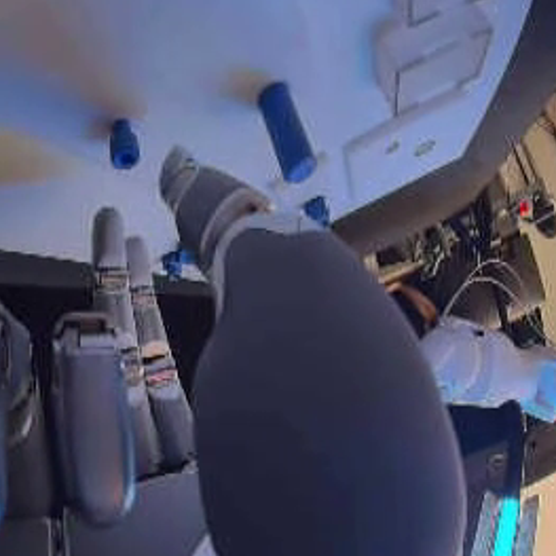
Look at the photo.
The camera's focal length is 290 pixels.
the depth at the spot at pixel (360, 15)?
A. 20.8 cm
B. 6.7 cm
C. 11.8 cm
C.
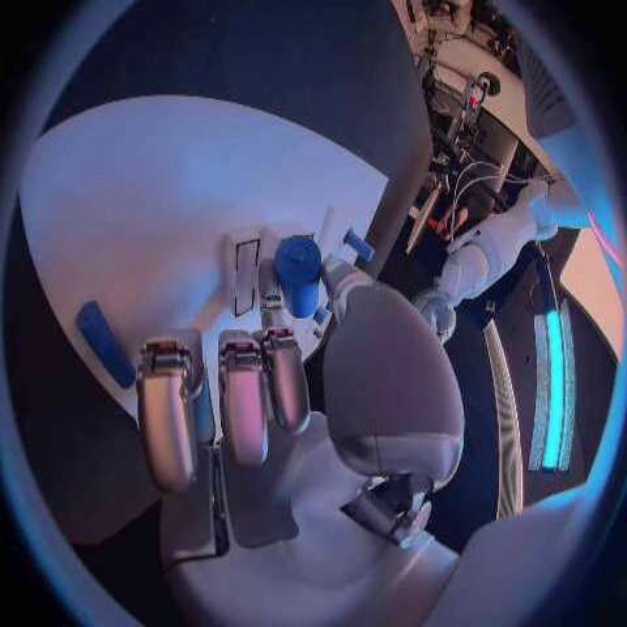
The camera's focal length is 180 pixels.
the depth at the spot at pixel (169, 188)?
A. 26.0 cm
B. 53.2 cm
C. 12.8 cm
D. 6.3 cm
D.
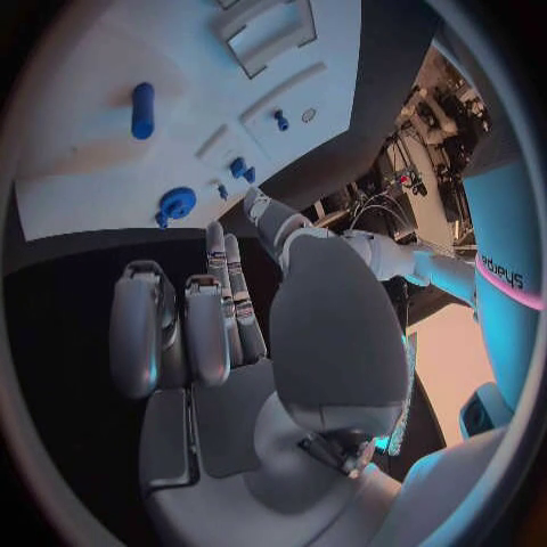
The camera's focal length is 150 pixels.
the depth at the spot at pixel (228, 199)?
A. 15.5 cm
B. 30.9 cm
C. 7.7 cm
B.
